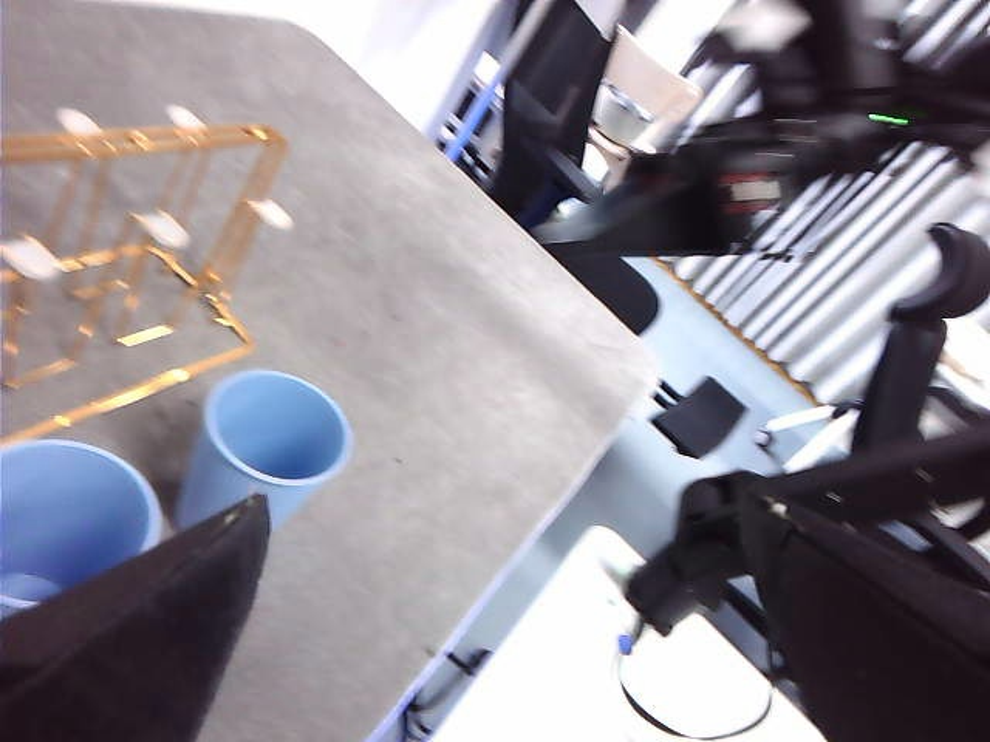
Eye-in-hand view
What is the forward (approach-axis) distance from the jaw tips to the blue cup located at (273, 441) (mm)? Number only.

300

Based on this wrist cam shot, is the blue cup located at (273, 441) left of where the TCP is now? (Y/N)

Y

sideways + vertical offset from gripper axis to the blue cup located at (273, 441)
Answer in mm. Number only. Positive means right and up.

(-152, -132)

